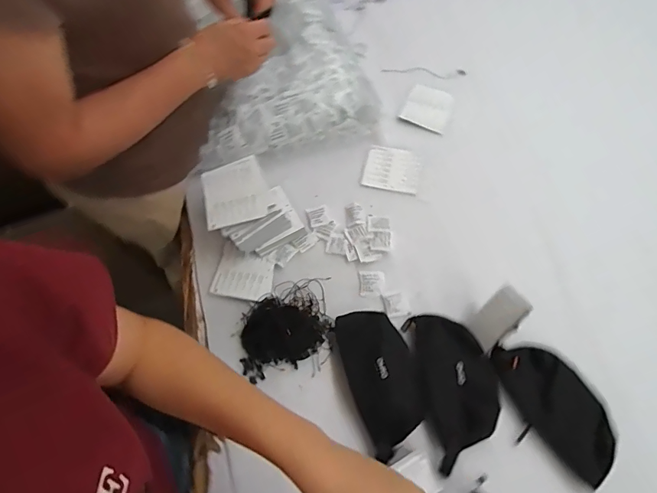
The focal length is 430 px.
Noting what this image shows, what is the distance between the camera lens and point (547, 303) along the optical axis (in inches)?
31.21

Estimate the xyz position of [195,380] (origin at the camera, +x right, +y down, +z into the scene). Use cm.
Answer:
(-12.3, 12.3, 39.3)

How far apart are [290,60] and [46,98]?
447mm

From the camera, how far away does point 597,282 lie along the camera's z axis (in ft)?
2.543

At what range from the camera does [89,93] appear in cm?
53.4

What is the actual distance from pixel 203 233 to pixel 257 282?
0.135 m

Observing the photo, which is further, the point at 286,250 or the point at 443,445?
the point at 286,250

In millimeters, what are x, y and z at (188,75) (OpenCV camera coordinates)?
(-188, -229, 571)

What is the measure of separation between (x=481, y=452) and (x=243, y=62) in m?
0.639

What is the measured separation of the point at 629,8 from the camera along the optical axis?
108.3 centimetres

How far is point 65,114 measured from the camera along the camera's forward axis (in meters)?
0.486

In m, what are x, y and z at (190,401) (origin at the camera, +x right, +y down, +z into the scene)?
(-0.126, 0.142, 0.390)

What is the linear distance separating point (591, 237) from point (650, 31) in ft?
2.272

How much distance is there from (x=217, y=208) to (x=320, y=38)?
1.299 feet

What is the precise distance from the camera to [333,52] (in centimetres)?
79.3

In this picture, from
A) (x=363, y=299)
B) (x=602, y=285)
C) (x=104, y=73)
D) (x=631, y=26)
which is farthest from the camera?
(x=631, y=26)

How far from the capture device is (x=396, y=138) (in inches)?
31.28

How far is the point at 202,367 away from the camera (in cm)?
39.9

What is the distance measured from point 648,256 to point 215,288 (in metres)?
0.747

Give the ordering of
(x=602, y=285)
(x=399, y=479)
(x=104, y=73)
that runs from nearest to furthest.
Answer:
(x=399, y=479) → (x=104, y=73) → (x=602, y=285)

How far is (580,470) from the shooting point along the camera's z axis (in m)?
0.552

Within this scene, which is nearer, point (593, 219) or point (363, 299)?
point (363, 299)

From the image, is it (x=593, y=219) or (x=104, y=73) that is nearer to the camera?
(x=104, y=73)
